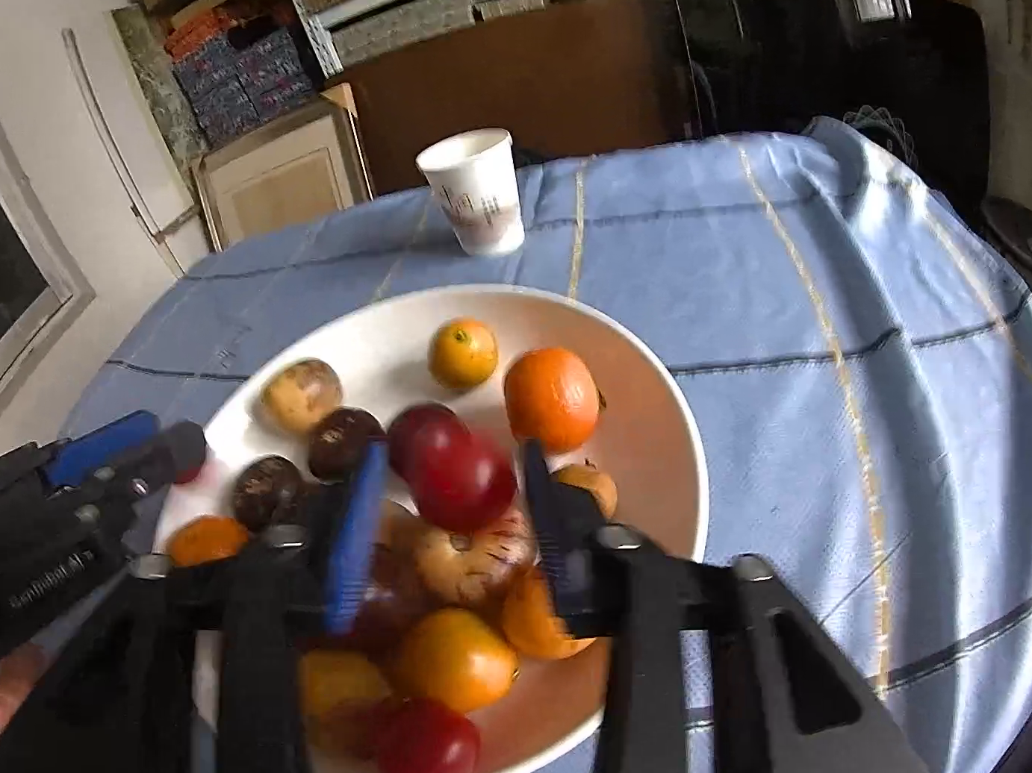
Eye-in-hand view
The distance separating the white oval ceramic bowl near (x=679, y=415) and the blue striped tablecloth near (x=825, y=289) is roughly 16.1 centimetres.
The estimated width of the white paper cup near (x=478, y=192) is 6.1 centimetres.
Of the white paper cup near (x=478, y=192) and the white oval ceramic bowl near (x=679, y=415), the lower depth value goes to the white oval ceramic bowl.
